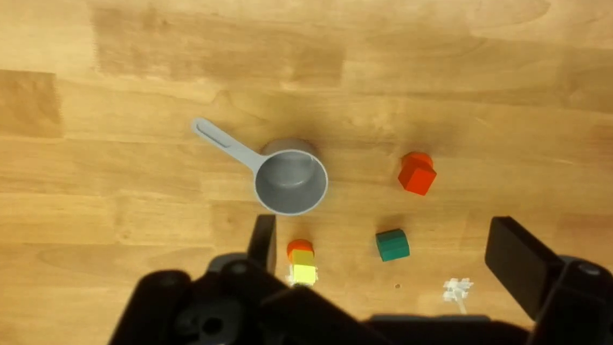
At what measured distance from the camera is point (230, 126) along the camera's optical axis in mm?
480

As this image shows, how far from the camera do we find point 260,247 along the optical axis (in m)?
0.127

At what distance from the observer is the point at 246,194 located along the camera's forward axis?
1.714ft

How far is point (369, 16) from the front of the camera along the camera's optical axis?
1.441 feet

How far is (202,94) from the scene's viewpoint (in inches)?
18.11

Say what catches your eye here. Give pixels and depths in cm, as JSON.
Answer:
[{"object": "green many-sided block", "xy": [392, 245], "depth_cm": 54.4}, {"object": "yellow cube", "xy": [303, 270], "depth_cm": 51.6}, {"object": "grey cup", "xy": [290, 185], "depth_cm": 51.9}, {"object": "red cube", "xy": [418, 179], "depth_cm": 47.2}]

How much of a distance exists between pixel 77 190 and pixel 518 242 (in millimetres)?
512

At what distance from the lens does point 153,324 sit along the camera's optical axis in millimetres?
89

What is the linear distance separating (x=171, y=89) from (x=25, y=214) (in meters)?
0.260

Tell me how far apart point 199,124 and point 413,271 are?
385 mm

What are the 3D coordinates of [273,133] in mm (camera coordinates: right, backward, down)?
(-41, -489, -48)

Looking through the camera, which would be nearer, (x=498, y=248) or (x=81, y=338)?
(x=498, y=248)

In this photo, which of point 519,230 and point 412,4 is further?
point 412,4

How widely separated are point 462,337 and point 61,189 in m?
0.533

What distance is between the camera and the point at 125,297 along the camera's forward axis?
580mm

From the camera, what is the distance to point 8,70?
0.431 meters

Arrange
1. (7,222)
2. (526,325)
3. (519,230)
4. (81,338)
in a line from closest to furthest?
(519,230) < (7,222) < (81,338) < (526,325)

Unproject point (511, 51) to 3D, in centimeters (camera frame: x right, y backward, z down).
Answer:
(24.1, -46.9, -14.3)
